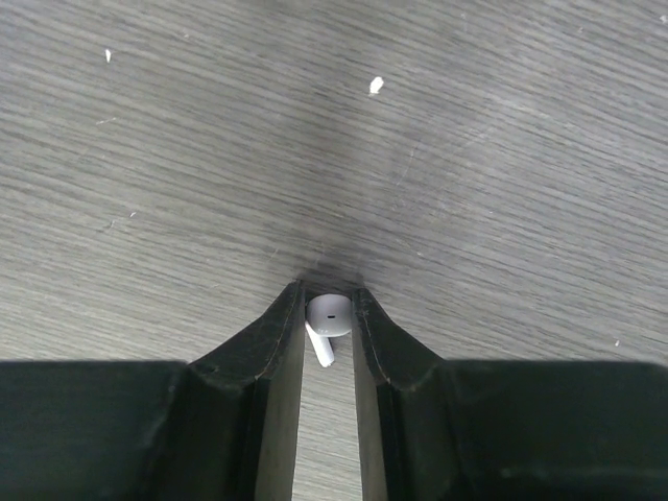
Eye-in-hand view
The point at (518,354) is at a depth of 16 centimetres.
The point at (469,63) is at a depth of 12 centimetres.
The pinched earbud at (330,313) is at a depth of 15 centimetres.
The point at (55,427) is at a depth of 3 centimetres.
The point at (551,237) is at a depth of 14 centimetres.
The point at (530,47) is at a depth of 12 centimetres.
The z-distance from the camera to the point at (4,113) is 13 centimetres.
